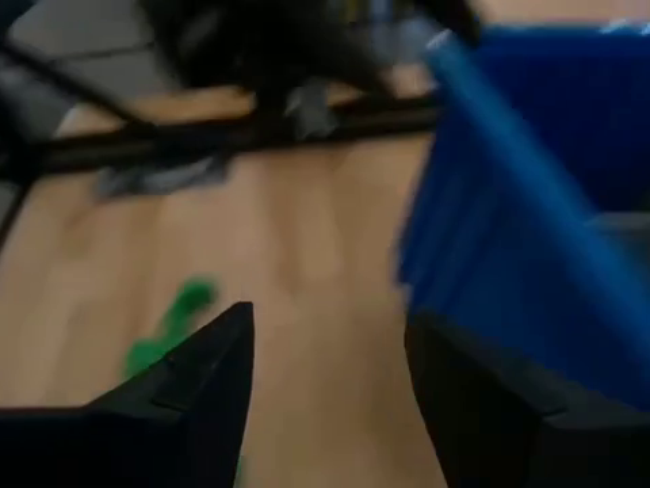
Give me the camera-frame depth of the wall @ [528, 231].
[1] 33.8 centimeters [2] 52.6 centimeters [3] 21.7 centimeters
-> 3
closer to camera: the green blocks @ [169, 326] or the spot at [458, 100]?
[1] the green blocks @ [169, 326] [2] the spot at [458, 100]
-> 2
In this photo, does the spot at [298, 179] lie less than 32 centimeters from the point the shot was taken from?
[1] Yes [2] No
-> 2
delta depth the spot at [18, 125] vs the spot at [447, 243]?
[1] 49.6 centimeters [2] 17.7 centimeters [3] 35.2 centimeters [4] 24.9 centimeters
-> 4
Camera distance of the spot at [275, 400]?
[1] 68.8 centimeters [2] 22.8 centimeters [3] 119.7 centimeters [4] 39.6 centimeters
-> 4
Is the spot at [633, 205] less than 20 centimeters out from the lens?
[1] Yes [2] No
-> 2
